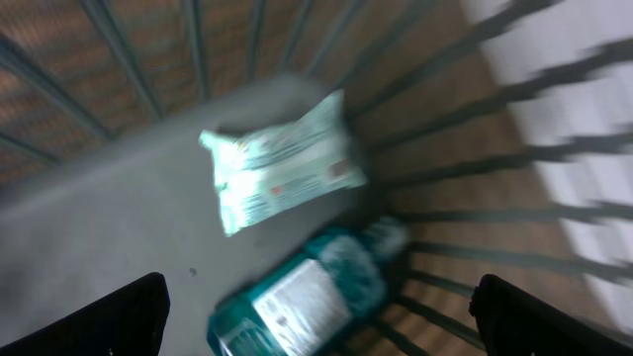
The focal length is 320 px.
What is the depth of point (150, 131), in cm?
23.5
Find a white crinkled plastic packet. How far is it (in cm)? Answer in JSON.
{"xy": [284, 164], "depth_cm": 26.3}
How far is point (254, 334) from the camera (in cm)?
23.3
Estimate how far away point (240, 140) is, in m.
0.251
